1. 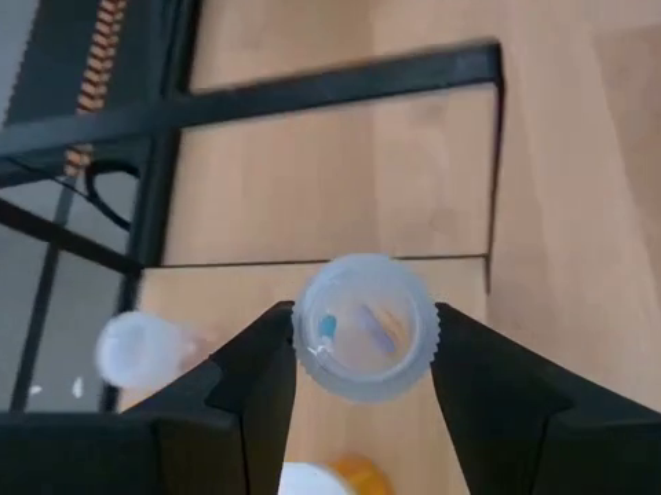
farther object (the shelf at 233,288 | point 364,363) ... The shelf at 233,288
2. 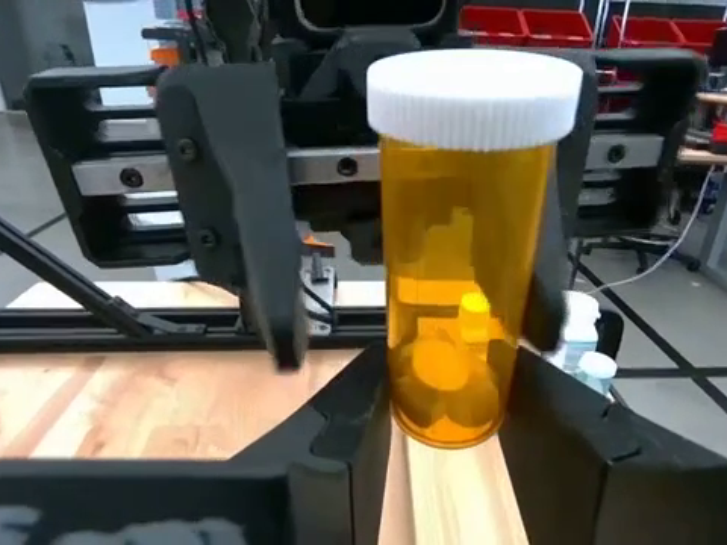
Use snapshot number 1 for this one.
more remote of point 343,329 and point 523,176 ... Point 523,176
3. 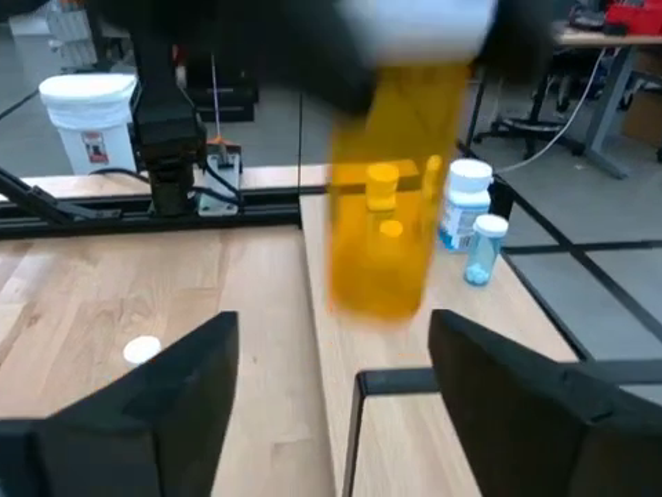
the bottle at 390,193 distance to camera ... 8.5 centimeters
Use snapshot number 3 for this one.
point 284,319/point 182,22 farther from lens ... Point 284,319
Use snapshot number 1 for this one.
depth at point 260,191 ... 32.0 centimeters
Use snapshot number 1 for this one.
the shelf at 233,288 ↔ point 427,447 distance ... 12.7 centimeters
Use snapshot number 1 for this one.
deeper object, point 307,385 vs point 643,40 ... Point 643,40
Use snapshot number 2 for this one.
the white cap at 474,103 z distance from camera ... 5.3 centimeters
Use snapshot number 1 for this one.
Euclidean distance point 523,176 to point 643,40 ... 11.2 centimeters
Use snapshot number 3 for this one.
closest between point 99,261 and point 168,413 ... Point 168,413
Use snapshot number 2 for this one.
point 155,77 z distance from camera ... 12.6 centimeters
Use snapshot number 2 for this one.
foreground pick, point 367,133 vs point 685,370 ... Point 367,133
